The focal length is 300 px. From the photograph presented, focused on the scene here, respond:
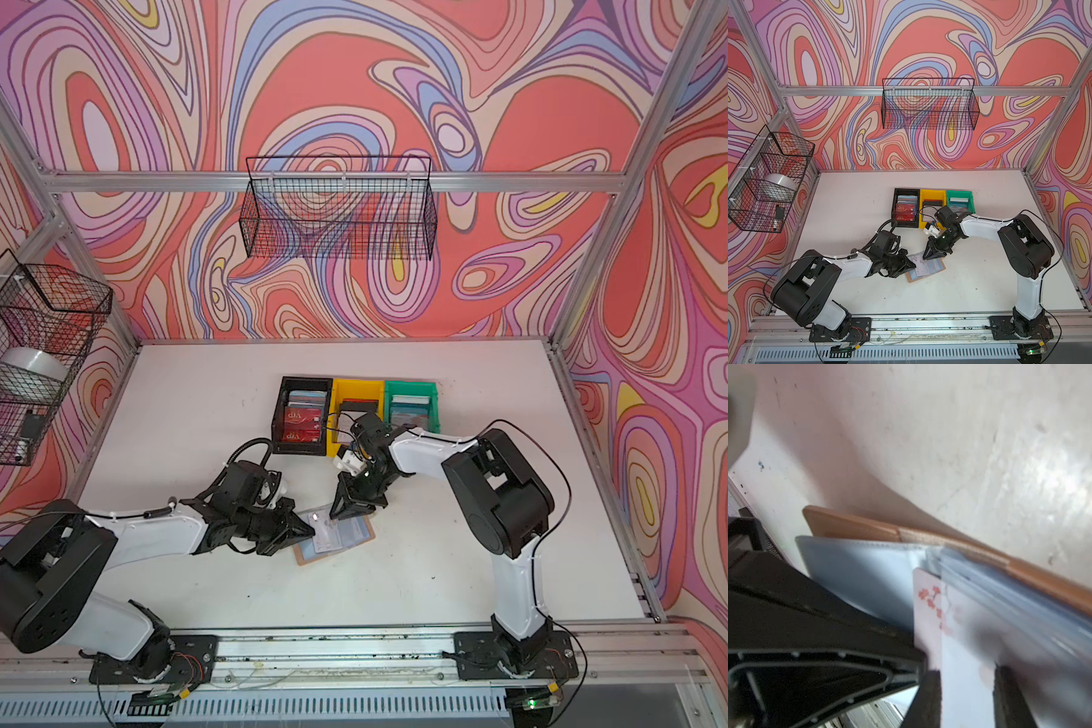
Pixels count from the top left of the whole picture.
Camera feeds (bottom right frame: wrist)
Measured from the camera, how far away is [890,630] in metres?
0.131

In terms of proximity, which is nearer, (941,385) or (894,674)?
(941,385)

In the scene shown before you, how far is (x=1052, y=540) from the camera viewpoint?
66 millimetres

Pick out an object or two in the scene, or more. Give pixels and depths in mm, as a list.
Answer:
- exposed credit card [926, 602]: 117 mm

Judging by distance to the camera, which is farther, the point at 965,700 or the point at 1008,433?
the point at 965,700

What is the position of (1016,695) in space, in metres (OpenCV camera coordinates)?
(0.029, 0.037, 0.079)

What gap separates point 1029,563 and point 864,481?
0.079 metres

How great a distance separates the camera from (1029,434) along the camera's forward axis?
0.057m

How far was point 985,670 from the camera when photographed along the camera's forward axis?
108 mm

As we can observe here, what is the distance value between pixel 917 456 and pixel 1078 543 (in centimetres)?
5.2

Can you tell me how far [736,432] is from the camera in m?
0.100

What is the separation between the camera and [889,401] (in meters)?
0.088

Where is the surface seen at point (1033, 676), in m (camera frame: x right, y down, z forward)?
(0.038, 0.037, 0.089)

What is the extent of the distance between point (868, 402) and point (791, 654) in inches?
3.44

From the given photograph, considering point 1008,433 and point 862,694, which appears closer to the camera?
point 1008,433

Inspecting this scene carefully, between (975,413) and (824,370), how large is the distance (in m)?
0.072

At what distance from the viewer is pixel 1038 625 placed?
7.9 cm

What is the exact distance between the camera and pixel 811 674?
0.462 feet
